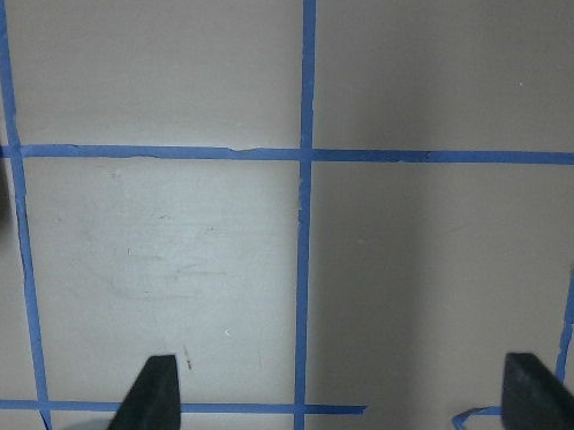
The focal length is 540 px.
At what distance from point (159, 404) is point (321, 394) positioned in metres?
0.391

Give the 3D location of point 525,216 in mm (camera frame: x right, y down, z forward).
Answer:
(200, 1, 449)

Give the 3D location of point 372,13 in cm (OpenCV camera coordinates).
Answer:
(6.6, -15.4, 41.6)

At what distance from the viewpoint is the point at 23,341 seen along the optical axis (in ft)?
1.591

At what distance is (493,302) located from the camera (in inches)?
18.39

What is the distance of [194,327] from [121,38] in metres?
0.247

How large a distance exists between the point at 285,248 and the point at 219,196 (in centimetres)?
7.1

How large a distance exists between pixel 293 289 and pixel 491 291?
173 mm

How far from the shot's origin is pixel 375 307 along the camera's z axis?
1.543 ft

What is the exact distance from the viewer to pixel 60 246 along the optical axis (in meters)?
0.464

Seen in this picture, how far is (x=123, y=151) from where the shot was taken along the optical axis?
444 mm

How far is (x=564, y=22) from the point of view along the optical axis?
1.358 ft

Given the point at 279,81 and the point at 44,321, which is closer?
the point at 279,81

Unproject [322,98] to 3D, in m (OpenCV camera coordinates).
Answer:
(0.028, -0.092, 0.431)

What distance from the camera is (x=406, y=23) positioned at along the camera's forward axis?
417mm

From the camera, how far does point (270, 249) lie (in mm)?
460

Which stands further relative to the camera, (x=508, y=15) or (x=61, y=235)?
(x=61, y=235)

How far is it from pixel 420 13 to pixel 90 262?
337 millimetres

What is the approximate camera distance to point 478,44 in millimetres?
419

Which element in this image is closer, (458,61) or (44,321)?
(458,61)

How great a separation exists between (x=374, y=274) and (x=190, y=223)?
0.534 ft
